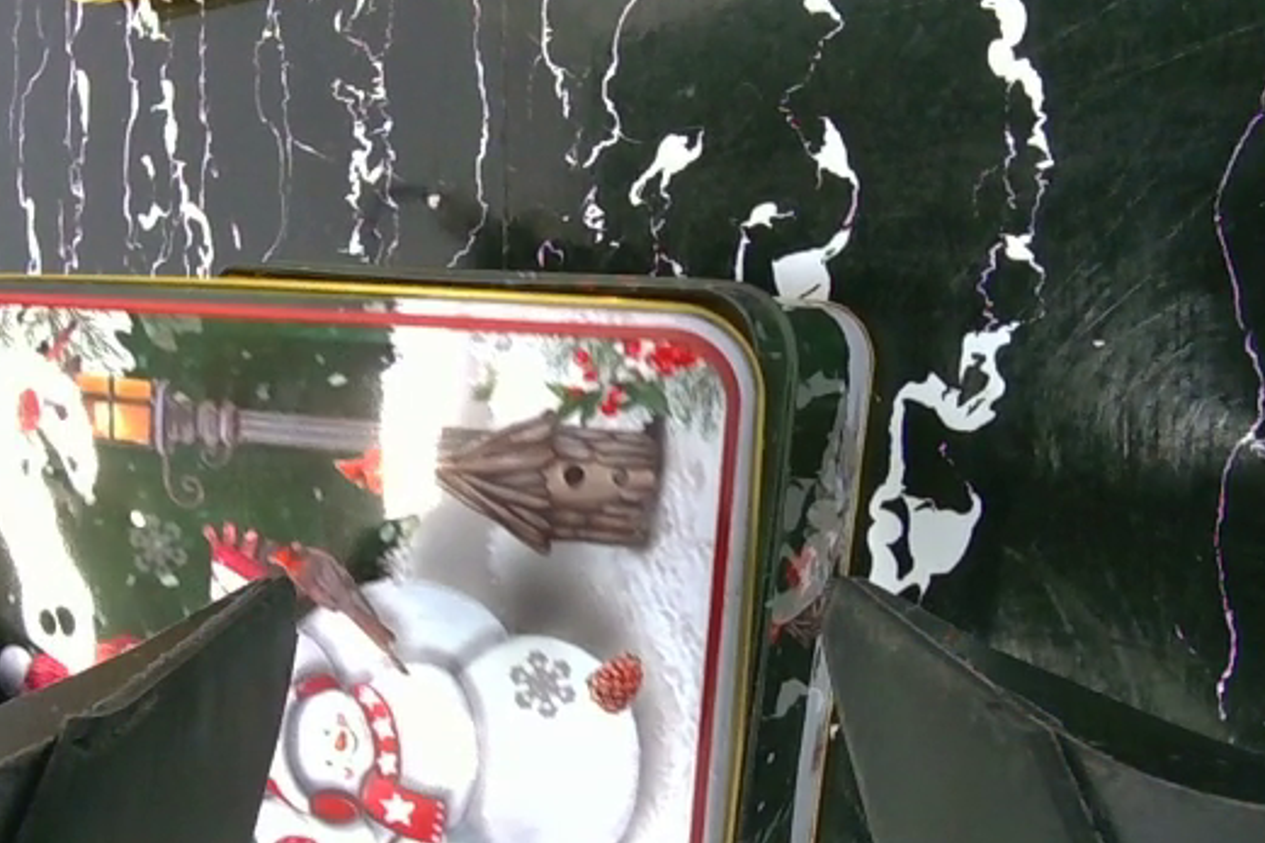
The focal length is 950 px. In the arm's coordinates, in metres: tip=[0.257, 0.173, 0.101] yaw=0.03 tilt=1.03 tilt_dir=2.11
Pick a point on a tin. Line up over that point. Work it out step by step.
Tin: pixel (506, 487)
Where the gripper would land: (556, 603)
Offset right in the picture: about -0.002 m
Offset up in the picture: about 0.018 m
Picture right, in the arm's axes = (cos(yaw), sin(yaw)) = (cos(0.03), sin(0.03)) = (1.000, 0.030)
Picture up, in the arm's axes = (-sin(yaw), cos(yaw)) = (-0.030, 1.000)
Move = offset right * picture right + offset up * picture up = -0.002 * (1.000, 0.030) + 0.018 * (-0.030, 1.000) = (-0.003, 0.018) m
Target = tip + move = (0.257, 0.173) + (-0.003, 0.018) = (0.254, 0.191) m
Length of the move = sqrt((-0.003)^2 + 0.018^2) = 0.018 m
Lined up before moving (within 0.02 m)? 0.018 < 0.02, so yes
